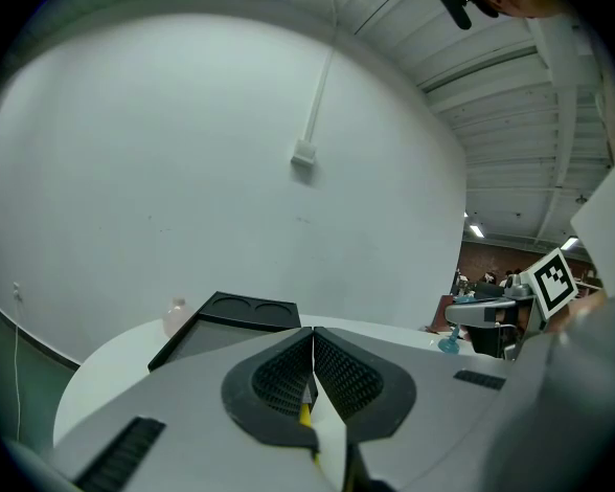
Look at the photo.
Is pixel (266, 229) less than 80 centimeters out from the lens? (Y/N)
Y
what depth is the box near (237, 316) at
Roughly 27.7 centimeters
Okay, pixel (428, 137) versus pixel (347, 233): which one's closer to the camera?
Pixel (347, 233)
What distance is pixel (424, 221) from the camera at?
Roughly 100.4 centimeters
